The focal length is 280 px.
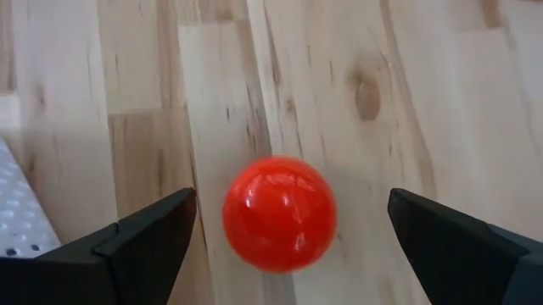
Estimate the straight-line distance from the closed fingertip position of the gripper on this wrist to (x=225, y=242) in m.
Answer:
0.061

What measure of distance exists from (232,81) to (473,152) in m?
0.160

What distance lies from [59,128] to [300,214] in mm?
136

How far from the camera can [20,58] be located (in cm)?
14.8

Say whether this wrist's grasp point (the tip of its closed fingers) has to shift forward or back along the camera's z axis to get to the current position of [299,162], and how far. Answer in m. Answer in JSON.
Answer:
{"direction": "forward", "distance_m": 0.024}

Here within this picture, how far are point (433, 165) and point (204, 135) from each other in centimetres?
14.1

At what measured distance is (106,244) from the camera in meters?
0.062

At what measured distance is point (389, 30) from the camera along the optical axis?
7.08 inches

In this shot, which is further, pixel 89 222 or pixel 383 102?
pixel 383 102

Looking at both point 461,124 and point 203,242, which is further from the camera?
point 461,124

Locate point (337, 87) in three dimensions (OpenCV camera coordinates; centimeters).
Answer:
(4.0, -4.2, 17.0)

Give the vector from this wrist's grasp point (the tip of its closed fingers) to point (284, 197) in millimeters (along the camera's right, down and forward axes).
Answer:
(-5, -1, 9)

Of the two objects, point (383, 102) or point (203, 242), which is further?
point (383, 102)

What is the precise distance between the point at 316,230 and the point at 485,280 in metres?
0.064

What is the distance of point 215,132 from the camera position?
0.515 feet

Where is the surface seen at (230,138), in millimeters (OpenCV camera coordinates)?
(-25, -9, 158)

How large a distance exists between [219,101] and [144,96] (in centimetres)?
4.2

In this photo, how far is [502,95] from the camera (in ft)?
0.604

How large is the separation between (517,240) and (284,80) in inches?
5.16

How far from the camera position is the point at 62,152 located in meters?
0.145

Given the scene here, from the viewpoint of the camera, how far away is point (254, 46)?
16.7 cm

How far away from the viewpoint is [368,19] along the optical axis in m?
0.179

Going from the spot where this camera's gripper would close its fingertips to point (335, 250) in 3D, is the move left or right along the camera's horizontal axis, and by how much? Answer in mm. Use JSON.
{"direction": "right", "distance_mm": 25}

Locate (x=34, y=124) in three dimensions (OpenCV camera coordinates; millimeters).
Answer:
(-128, -17, 145)

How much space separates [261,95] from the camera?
16.3cm
